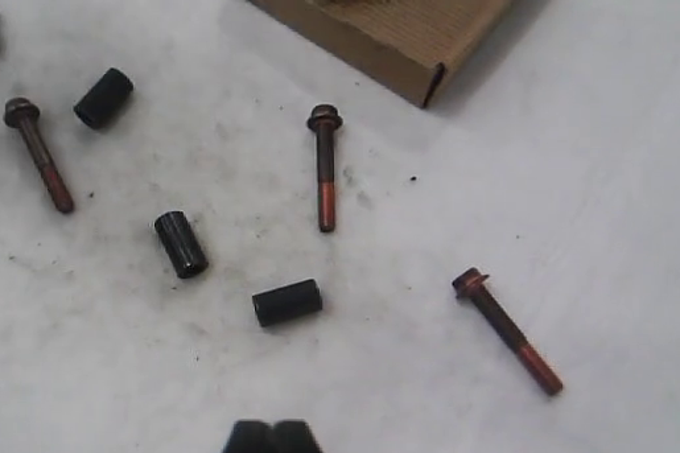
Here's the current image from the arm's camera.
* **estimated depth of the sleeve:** 0.335 m
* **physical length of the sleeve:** 0.035 m
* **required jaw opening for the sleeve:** 0.017 m
